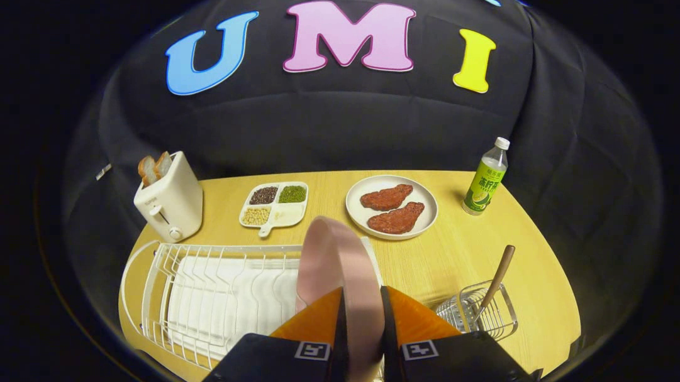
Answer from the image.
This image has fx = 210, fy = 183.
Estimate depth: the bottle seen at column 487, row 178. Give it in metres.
approximately 0.340m
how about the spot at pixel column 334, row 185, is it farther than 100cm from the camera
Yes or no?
no
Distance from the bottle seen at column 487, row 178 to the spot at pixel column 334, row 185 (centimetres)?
approximately 34.8cm
